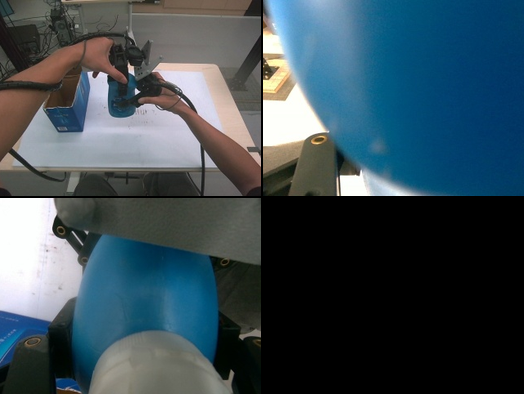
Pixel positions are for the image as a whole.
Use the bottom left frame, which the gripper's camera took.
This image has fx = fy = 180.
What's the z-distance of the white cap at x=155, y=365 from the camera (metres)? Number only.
0.052

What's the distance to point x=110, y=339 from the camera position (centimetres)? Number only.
6.7

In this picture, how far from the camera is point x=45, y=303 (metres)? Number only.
0.359

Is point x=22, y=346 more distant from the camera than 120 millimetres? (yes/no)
No

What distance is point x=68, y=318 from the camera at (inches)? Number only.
3.3

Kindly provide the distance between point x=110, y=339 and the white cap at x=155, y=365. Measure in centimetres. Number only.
2.2

